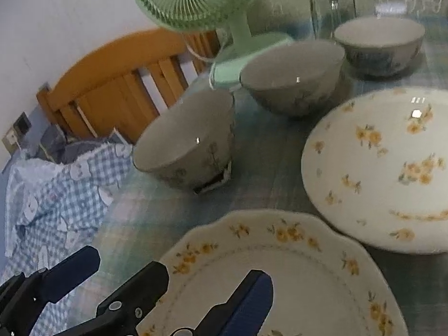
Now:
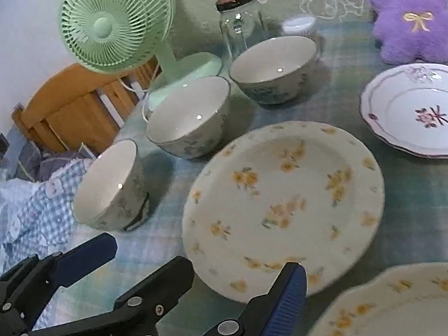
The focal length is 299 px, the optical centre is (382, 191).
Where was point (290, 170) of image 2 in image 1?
[417, 132]
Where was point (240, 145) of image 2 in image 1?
[360, 103]
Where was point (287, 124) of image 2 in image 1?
[410, 89]
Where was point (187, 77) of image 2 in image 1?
[263, 51]
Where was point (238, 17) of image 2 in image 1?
out of view
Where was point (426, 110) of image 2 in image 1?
out of view
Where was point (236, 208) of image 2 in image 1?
[362, 164]
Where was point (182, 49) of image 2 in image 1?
[247, 30]
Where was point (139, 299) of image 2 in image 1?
on the gripper
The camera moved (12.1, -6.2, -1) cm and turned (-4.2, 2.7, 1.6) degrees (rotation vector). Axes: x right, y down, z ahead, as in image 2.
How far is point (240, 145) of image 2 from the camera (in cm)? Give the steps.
Match in image 1: (360, 103)
Lens distortion: too large to triangulate
Depth by eye: about 30.7 cm
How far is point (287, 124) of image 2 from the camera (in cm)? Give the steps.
Match in image 1: (410, 89)
Lens distortion: too large to triangulate
Depth by eye: about 32.1 cm
